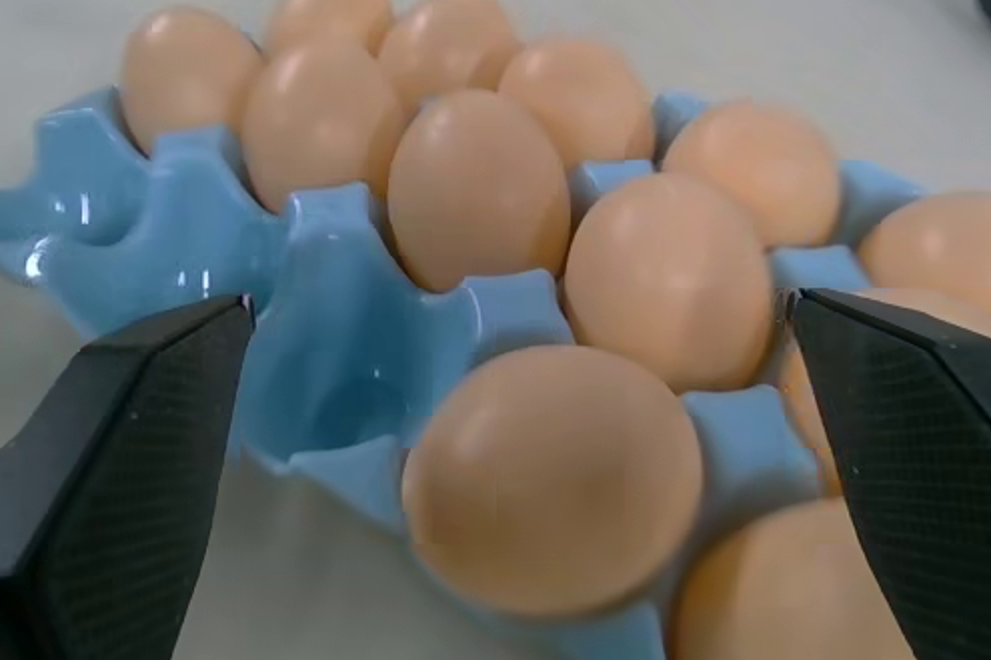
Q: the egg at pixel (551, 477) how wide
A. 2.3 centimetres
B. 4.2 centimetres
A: B. 4.2 centimetres
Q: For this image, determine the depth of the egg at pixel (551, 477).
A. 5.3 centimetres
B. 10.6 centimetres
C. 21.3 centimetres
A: B. 10.6 centimetres
